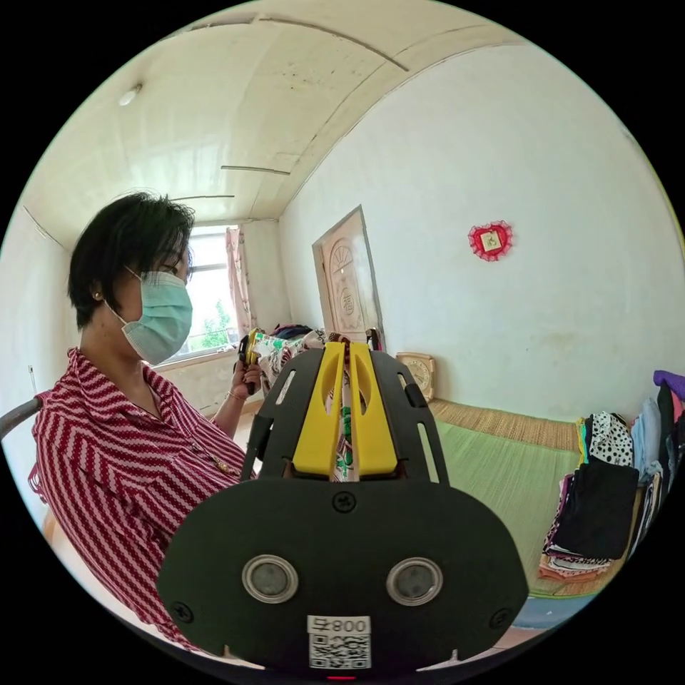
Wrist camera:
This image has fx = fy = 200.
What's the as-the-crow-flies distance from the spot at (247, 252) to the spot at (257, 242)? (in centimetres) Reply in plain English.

The actual distance between the spot at (247, 252) and the spot at (257, 242) is close to 26 centimetres.

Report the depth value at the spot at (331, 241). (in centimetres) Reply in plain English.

The spot at (331, 241) appears at a camera distance of 222 centimetres.

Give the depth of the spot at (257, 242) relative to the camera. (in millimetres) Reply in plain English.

The z-distance from the camera to the spot at (257, 242) is 2957 millimetres.

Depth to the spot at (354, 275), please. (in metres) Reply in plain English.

Measured from the camera, the spot at (354, 275) is 2.04 metres away.

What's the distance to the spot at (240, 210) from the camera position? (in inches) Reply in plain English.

Along the camera's viewing axis, the spot at (240, 210) is 98 inches out.

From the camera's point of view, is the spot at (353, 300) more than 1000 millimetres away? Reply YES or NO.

YES

